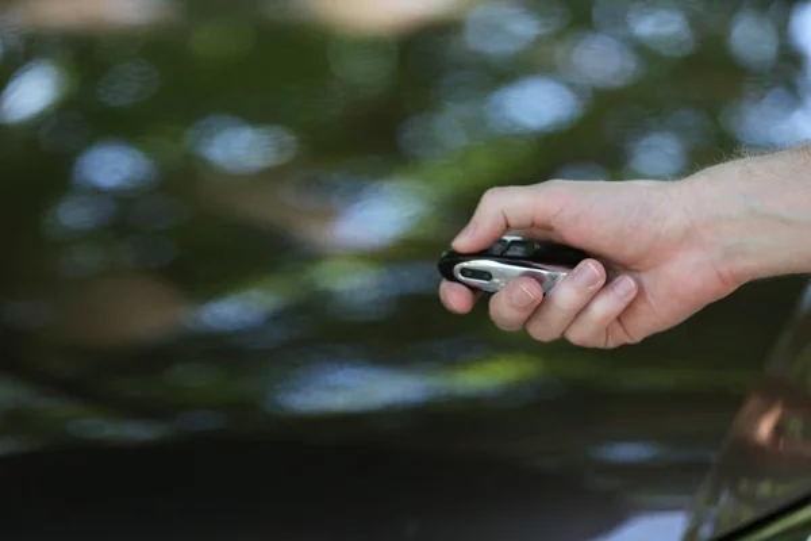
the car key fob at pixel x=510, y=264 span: 6.8 cm
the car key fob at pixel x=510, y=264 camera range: 69.4 cm
